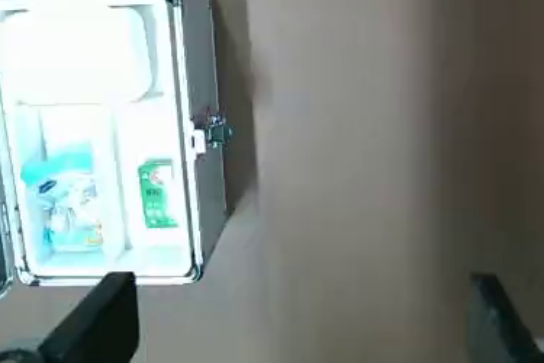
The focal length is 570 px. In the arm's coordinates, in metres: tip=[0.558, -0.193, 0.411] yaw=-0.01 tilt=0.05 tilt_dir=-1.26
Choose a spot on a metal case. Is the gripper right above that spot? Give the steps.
Metal case: at (89, 135)
Spot straight below the gripper: (328, 79)
Error right in the image ≈ -0.206 m
Error up in the image ≈ -0.036 m
Image right, in the arm's axes = (cos(yaw), sin(yaw)) = (cos(-0.01), sin(-0.01)) = (1.000, -0.010)
Image up, in the arm's axes = (-sin(yaw), cos(yaw)) = (0.010, 1.000)
Move = error right × image right + error up × image up = -0.206 × (1.000, -0.010) + (-0.036) × (0.010, 1.000) = (-0.206, -0.034) m
Target = tip + move = (0.558, -0.193) + (-0.206, -0.034) = (0.352, -0.227) m
Length of the move = √((-0.206)² + (-0.034)²) = 0.209 m
Lined up (within 0.02 m)? 0.209 ≥ 0.02, so no
